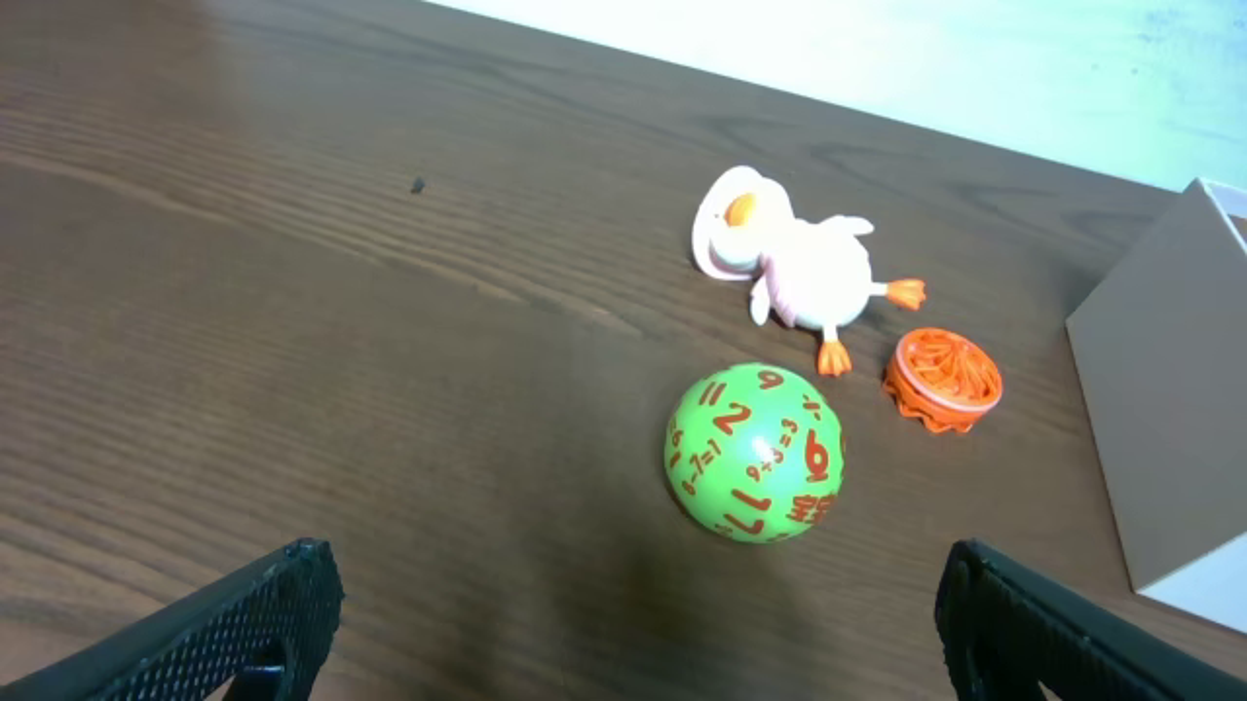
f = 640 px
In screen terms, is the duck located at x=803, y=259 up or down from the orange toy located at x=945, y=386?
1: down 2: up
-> 2
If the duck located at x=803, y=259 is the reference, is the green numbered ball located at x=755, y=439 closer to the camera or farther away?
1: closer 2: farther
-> 1
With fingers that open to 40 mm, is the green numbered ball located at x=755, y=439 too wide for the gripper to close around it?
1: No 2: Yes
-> 2
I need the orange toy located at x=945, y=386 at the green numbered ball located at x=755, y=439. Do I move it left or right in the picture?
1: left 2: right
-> 1
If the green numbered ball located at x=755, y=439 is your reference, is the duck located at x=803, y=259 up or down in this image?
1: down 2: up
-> 2
